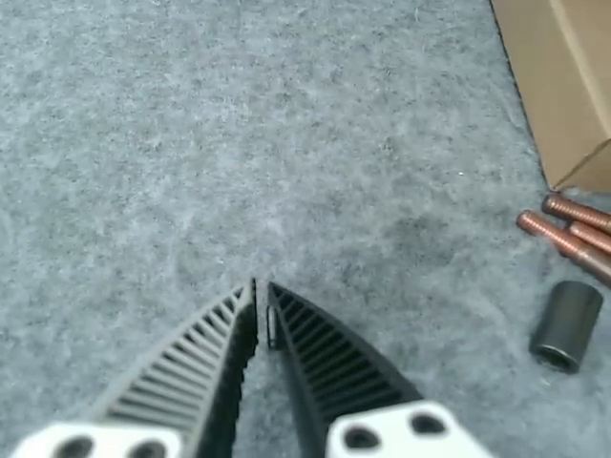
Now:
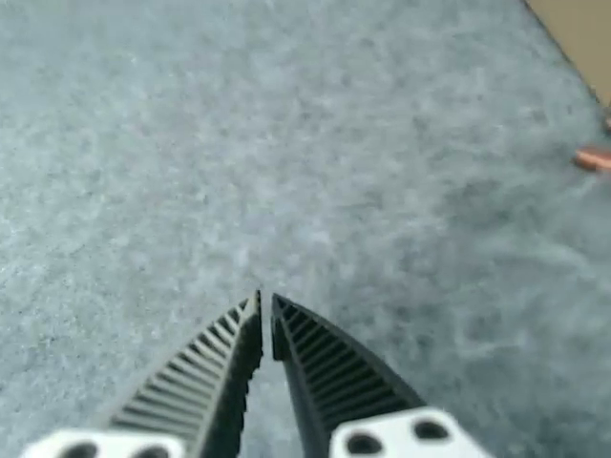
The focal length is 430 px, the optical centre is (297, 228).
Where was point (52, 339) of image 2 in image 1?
out of view
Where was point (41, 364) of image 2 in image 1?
out of view
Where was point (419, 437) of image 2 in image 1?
on the gripper
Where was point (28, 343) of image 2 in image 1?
out of view
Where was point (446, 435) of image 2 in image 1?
on the gripper
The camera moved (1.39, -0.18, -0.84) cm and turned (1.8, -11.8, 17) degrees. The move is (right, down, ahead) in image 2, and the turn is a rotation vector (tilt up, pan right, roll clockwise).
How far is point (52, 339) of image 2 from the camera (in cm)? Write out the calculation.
Match in image 1: out of view, so can't triangulate
Depth by eye ≈ 19.0 cm
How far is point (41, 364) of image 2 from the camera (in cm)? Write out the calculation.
Match in image 1: out of view, so can't triangulate
Depth by eye ≈ 18.5 cm
